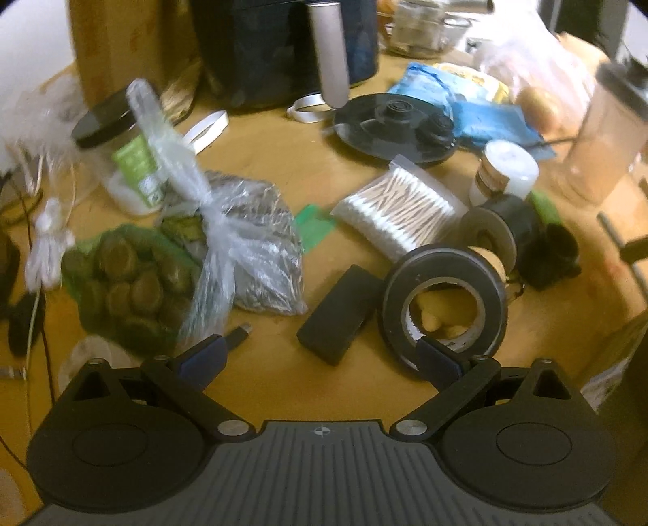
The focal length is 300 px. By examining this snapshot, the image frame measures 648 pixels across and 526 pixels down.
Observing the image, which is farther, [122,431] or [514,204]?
[514,204]

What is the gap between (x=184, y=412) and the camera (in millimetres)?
65

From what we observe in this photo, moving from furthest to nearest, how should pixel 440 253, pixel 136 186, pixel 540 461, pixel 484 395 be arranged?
pixel 136 186, pixel 440 253, pixel 484 395, pixel 540 461

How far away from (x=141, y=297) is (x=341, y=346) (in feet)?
0.48

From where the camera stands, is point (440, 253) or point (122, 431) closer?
point (122, 431)

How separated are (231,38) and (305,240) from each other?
23.9 cm

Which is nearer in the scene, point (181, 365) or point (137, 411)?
point (137, 411)

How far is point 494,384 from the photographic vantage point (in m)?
0.08

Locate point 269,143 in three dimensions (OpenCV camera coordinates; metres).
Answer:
(-0.059, -0.137, 0.299)

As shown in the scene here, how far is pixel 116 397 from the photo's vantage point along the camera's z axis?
0.204ft

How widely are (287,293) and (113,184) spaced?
0.20 meters

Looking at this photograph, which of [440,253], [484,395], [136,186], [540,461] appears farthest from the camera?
[136,186]

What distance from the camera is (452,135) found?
0.26m

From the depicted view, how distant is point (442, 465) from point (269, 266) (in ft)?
0.59

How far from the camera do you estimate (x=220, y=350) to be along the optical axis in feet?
0.40

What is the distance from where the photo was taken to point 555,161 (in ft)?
0.85

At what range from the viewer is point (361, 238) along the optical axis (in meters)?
0.23

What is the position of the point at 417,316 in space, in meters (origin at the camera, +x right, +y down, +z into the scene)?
(0.062, 0.030, 0.195)

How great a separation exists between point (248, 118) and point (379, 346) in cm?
30.8

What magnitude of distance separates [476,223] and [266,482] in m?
0.21

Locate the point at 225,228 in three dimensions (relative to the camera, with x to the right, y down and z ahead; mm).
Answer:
(-73, -32, 213)

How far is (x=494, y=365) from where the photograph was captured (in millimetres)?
85

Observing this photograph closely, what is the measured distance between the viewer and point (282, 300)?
0.21 meters
